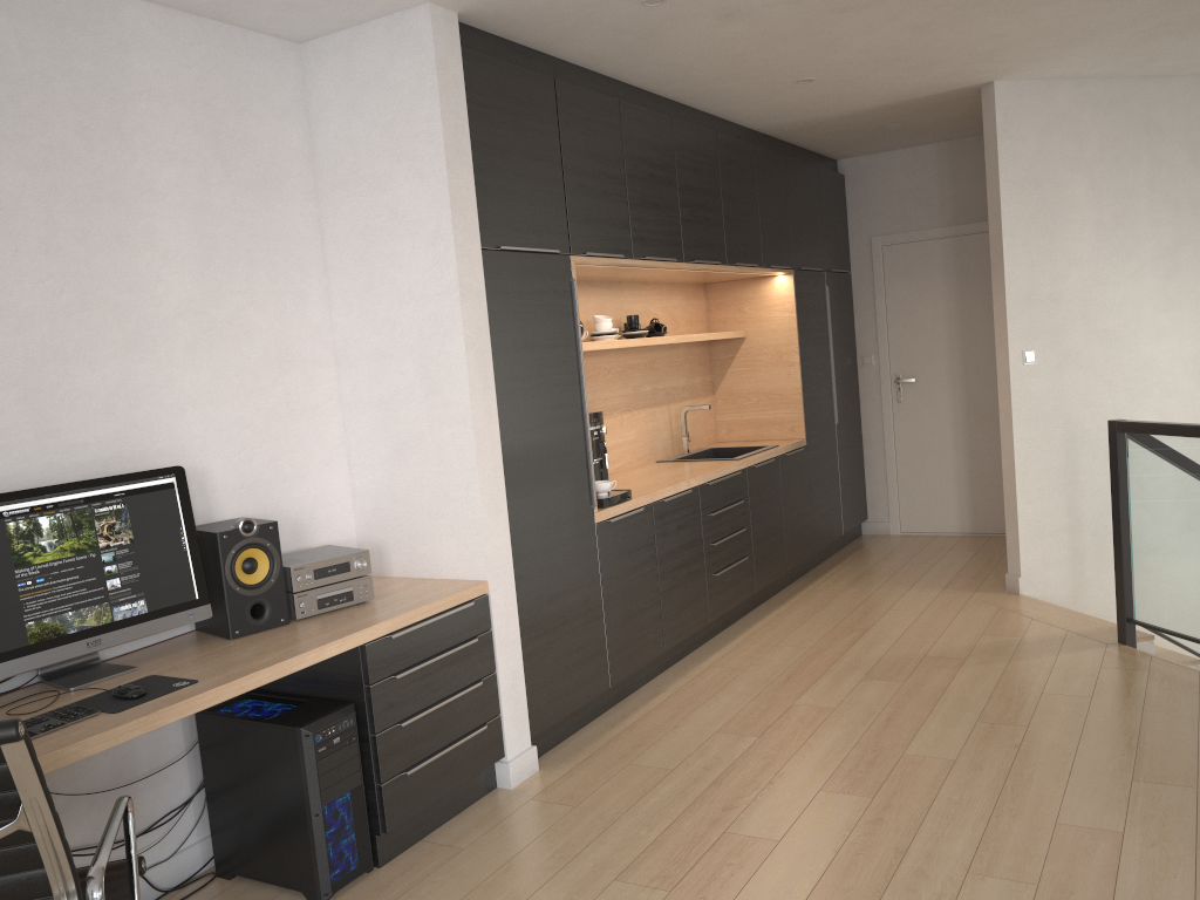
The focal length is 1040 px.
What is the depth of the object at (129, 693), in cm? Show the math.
Endpoints: (78, 703), (195, 680)
True size ~ 30.4 cm
Apparent size = sqrt((195 - 78)**2 + (703 - 680)**2) = 119 px
Distance = focal length * true size / apparent size = 1040 * 30.4 / 119 = 265.7 cm
